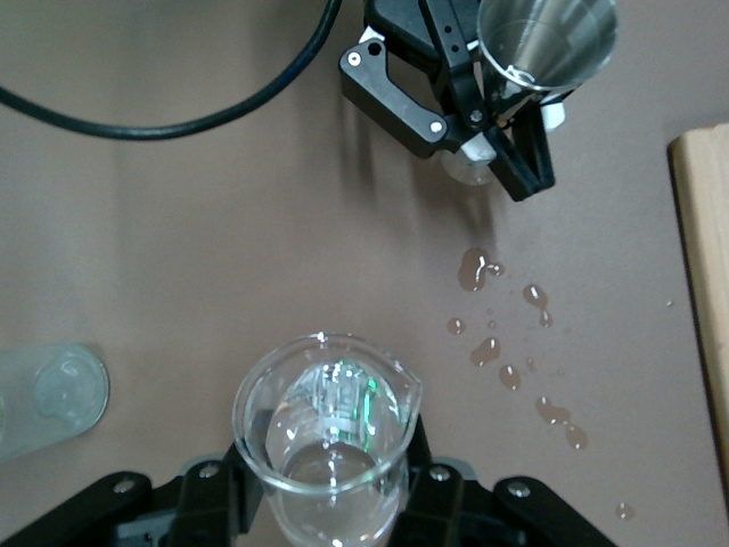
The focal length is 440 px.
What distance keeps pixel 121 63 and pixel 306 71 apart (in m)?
0.16

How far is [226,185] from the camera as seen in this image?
32.8cm

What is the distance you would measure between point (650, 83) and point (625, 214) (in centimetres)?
8.6

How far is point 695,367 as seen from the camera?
0.27 m

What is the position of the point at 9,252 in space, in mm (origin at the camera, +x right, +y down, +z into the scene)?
(-293, -19, 358)

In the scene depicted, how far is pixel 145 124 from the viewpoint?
13.50 inches

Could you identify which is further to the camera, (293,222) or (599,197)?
(293,222)

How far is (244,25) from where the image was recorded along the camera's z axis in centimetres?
33.3

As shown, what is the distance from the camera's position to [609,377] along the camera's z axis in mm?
274

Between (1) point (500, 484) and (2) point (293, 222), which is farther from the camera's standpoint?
(2) point (293, 222)

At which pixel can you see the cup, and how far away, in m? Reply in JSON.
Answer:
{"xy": [547, 39], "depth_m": 0.183}

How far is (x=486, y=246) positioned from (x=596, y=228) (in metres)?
0.07

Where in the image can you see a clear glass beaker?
(325, 427)

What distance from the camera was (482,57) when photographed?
7.01 inches

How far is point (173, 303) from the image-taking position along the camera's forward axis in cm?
33.0

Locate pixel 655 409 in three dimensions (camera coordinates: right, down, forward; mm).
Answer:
(177, 82, 268)

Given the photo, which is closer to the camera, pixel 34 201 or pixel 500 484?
pixel 500 484

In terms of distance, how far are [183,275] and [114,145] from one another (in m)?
0.12

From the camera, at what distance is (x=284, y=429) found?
0.499ft
